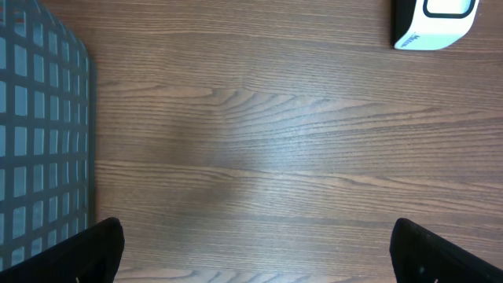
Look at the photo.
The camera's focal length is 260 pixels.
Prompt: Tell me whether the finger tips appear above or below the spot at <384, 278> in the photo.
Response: Above

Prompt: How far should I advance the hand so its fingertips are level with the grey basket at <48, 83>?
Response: About 19.4 cm

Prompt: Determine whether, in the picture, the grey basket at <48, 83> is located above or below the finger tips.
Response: Above

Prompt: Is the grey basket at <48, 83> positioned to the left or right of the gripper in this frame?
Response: Left

